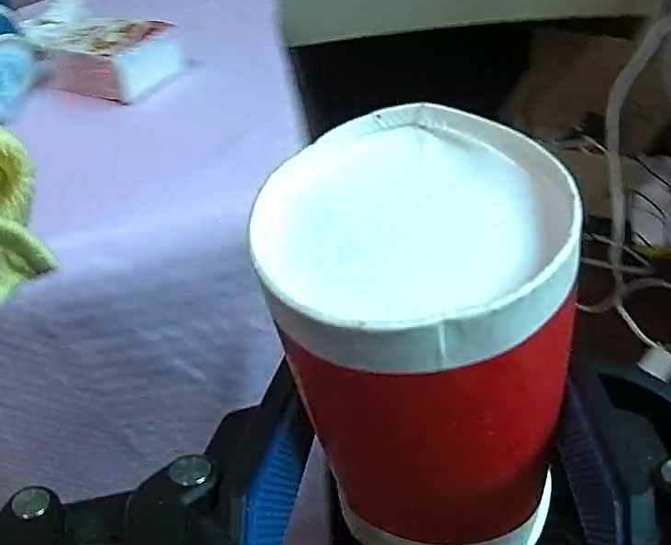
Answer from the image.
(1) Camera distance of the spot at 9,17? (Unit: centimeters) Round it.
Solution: 39 centimeters.
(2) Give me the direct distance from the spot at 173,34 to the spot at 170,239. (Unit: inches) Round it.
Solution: 6 inches.
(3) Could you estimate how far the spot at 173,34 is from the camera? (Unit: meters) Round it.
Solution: 0.33 meters.
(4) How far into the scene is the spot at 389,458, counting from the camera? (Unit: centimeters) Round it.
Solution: 9 centimeters.
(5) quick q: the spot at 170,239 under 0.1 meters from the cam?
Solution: Nope.
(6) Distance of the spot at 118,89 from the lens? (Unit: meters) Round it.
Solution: 0.33 meters.
